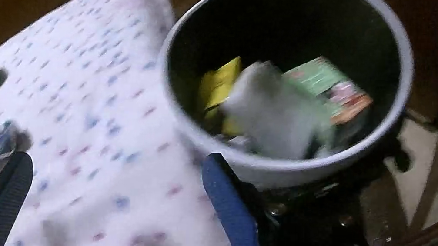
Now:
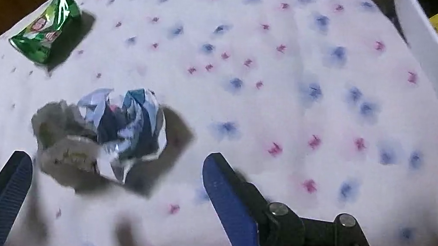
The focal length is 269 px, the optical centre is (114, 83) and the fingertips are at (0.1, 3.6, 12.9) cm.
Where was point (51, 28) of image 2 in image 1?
out of view
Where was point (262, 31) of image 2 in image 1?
[81, 87]
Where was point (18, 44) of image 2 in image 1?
out of view
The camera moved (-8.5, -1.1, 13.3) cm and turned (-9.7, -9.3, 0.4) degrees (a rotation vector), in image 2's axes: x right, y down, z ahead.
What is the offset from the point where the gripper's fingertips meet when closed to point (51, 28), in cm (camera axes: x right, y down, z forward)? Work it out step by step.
In image 1: out of view, so can't triangulate
Depth by eye ≈ 28.0 cm
Right of the camera ≈ -6.8 cm
Down from the camera ≈ -5.9 cm
From the fingertips = (right, down, depth) - fingertips = (-6.8, -5.9, 28.0) - (0.1, 3.6, 12.9) = (-6.9, -9.5, 15.1) cm
Between the fingers? no
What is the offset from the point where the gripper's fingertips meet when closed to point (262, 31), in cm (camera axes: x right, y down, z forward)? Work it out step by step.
In image 1: (81, 87)
Lens distortion: too large to triangulate
Depth by eye ≈ 15.2 cm
Right of the camera ≈ 9.5 cm
Down from the camera ≈ -3.3 cm
From the fingertips = (right, down, depth) - fingertips = (9.5, -3.3, 15.2) - (0.1, 3.6, 12.9) = (9.4, -6.9, 2.3) cm
Between the fingers? no
